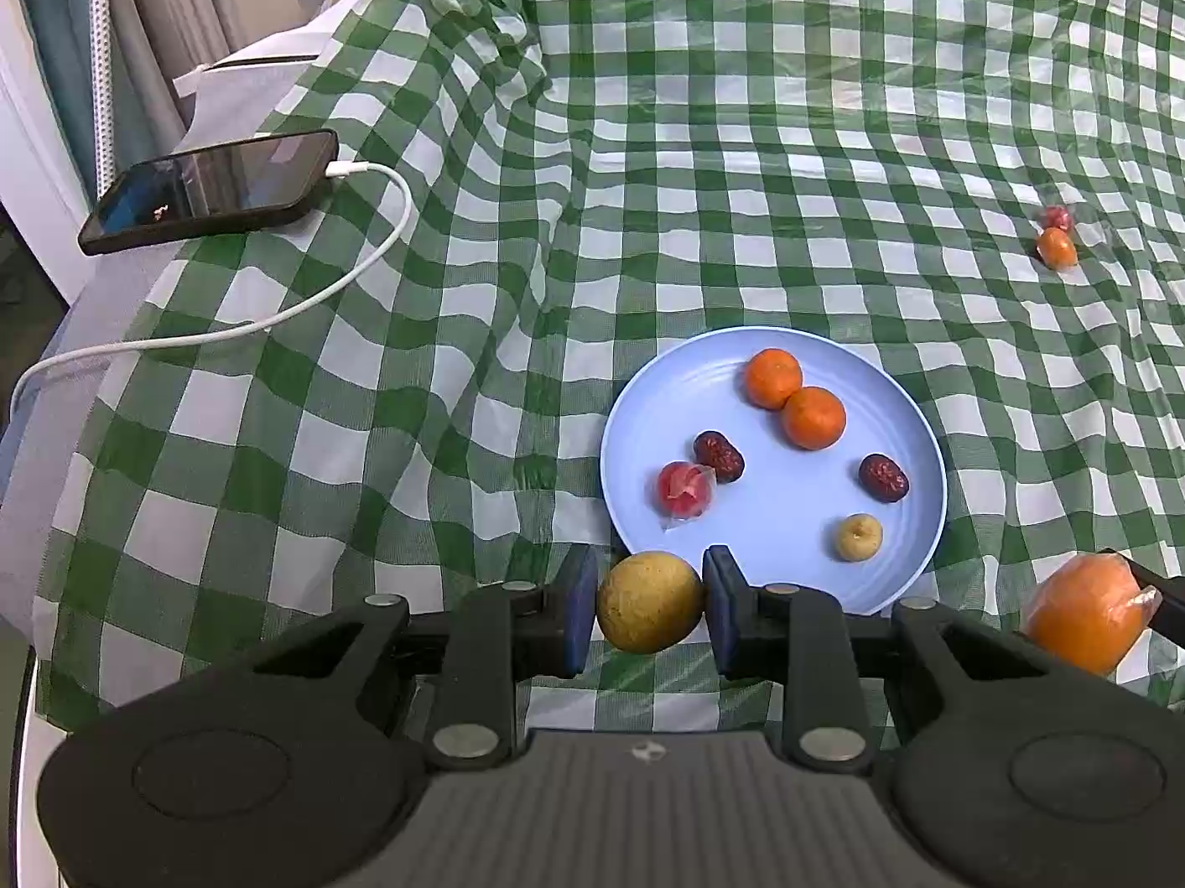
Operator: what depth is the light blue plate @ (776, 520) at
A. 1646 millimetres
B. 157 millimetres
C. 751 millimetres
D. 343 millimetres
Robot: D
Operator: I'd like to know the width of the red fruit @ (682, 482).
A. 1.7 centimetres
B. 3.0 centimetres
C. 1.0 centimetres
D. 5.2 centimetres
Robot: B
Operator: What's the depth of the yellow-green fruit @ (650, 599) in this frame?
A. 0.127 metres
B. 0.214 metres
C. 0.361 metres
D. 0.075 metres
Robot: A
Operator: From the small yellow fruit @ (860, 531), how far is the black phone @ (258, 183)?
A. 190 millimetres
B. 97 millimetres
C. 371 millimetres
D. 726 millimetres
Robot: C
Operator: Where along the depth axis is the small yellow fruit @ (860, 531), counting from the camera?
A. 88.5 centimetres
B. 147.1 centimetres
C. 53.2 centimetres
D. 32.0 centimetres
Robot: D
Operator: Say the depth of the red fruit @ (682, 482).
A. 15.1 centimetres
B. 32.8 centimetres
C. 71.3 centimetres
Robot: B
